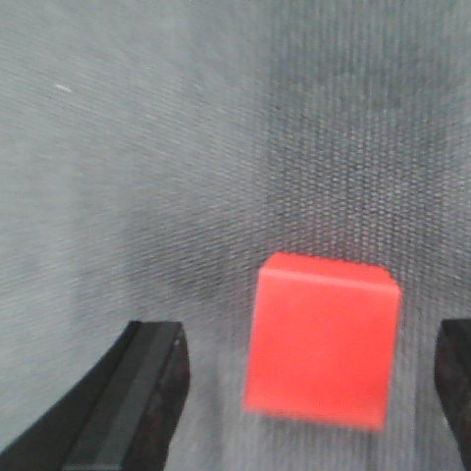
1. Give the vertical distance between the gripper's pointing direction and the magnetic block in the hand-mounted camera view.
0.002 m up.
2. What lateral offset separates the magnetic block from the gripper's fingertips?
0.004 m to the right.
